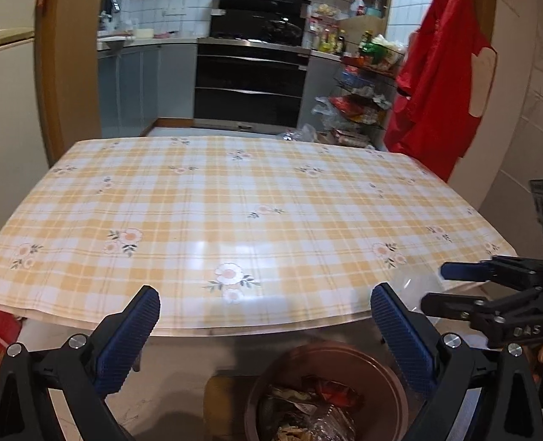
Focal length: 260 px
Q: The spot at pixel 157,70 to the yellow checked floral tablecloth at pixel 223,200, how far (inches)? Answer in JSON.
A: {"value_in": 74.4}
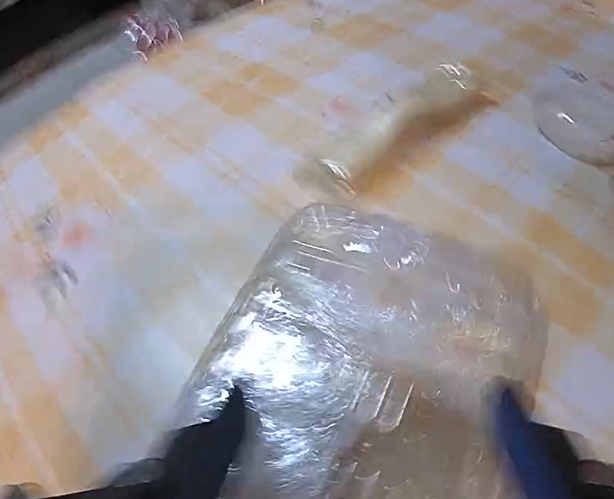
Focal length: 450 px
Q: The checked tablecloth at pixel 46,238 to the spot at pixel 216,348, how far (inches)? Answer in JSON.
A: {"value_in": 4.8}
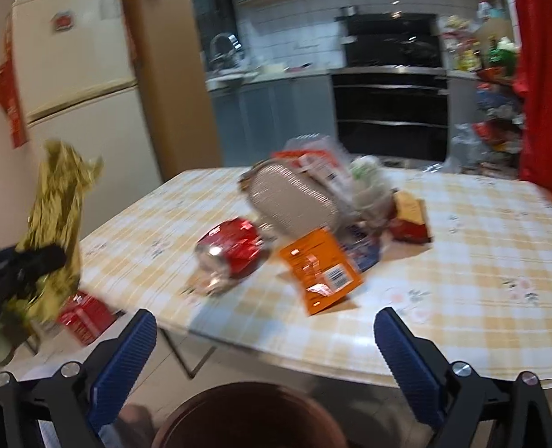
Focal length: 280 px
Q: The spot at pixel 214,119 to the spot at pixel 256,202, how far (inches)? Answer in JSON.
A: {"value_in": 38.7}
